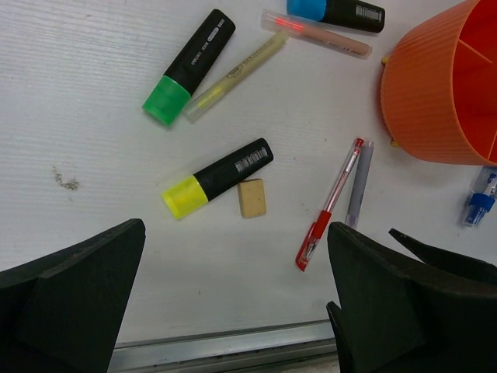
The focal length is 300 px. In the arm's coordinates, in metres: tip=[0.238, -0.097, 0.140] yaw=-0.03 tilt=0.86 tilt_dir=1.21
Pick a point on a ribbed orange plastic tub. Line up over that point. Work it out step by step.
Ribbed orange plastic tub: pixel (435, 100)
Where the gripper would land: (191, 201)
Offset right in the image: about 0.185 m
Offset up in the image: about 0.083 m
Image right, in the arm's axes = (cos(yaw), sin(yaw)) = (cos(-0.03), sin(-0.03)) = (1.000, -0.030)
Image up, in the arm's axes = (-sin(yaw), cos(yaw)) = (0.030, 1.000)
Move = offset right * image right + offset up * image up = 0.185 * (1.000, -0.030) + 0.083 * (0.030, 1.000) = (0.187, 0.077) m
Goal = tip + move = (0.238, -0.097) + (0.187, 0.077) = (0.425, -0.020) m
Length of the move = sqrt(0.187^2 + 0.077^2) = 0.202 m
Lined up before moving (within 0.02 m)? 0.202 >= 0.02, so no
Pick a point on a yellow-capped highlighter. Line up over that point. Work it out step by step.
Yellow-capped highlighter: pixel (217, 176)
Where the gripper would land: (191, 201)
Offset right in the image: about 0.021 m
Offset up in the image: about 0.020 m
Image right, in the arm's axes = (cos(yaw), sin(yaw)) = (cos(-0.03), sin(-0.03)) = (1.000, -0.030)
Image up, in the arm's axes = (-sin(yaw), cos(yaw)) = (0.030, 1.000)
Move = offset right * image right + offset up * image up = 0.021 * (1.000, -0.030) + 0.020 * (0.030, 1.000) = (0.022, 0.019) m
Goal = tip + move = (0.238, -0.097) + (0.022, 0.019) = (0.260, -0.078) m
Length of the move = sqrt(0.022^2 + 0.019^2) = 0.029 m
Lined up before moving (within 0.02 m)? 0.029 >= 0.02, so no
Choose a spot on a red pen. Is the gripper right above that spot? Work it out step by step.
Red pen: pixel (330, 203)
Where the gripper would land: (191, 201)
Offset right in the image: about 0.144 m
Offset up in the image: about -0.010 m
Image right, in the arm's axes = (cos(yaw), sin(yaw)) = (cos(-0.03), sin(-0.03)) = (1.000, -0.030)
Image up, in the arm's axes = (-sin(yaw), cos(yaw)) = (0.030, 1.000)
Move = offset right * image right + offset up * image up = 0.144 * (1.000, -0.030) + (-0.010) * (0.030, 1.000) = (0.144, -0.014) m
Goal = tip + move = (0.238, -0.097) + (0.144, -0.014) = (0.382, -0.111) m
Length of the move = sqrt(0.144^2 + (-0.014)^2) = 0.145 m
Lined up (within 0.02 m)? 0.145 >= 0.02, so no
